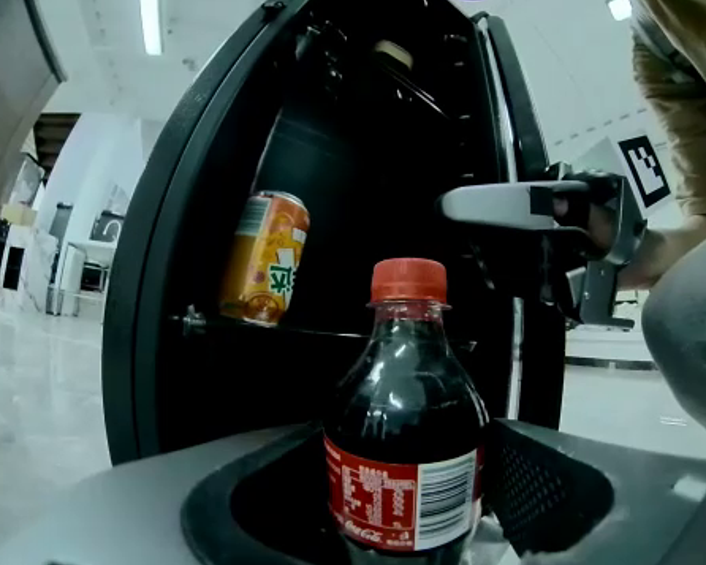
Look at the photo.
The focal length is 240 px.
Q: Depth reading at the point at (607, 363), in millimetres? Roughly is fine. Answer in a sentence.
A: Measured from the camera, the point at (607, 363) is 1428 mm away.
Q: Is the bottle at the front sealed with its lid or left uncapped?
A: The bottle has its cap on.
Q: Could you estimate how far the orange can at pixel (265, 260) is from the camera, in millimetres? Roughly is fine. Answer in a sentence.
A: The orange can at pixel (265, 260) appears at a camera distance of 196 mm.
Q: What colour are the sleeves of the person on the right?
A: The sleeve looks tan or brown.
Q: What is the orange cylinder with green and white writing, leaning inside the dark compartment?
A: A drink can
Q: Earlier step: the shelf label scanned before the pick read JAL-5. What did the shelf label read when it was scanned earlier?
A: JAL-5
